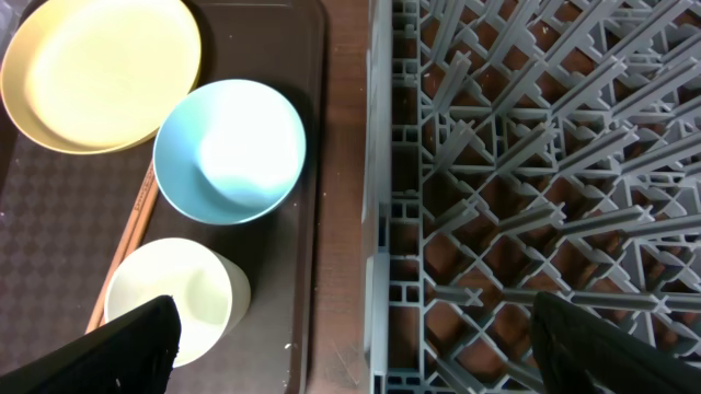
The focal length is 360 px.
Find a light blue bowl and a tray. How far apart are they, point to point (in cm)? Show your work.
Light blue bowl: at (230, 148), depth: about 31.8 cm
Tray: at (69, 193), depth: about 31.4 cm
Gap across the image: about 14.9 cm
Depth gap = 31.8 - 31.4 = 0.4 cm
Straight-line distance = sqrt(gap across the image^2 + depth gap^2) = sqrt(14.9^2 + 0.4^2) = 14.9 cm
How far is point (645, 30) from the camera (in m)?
0.28
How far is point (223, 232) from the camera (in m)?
0.30
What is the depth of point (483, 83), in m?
0.33
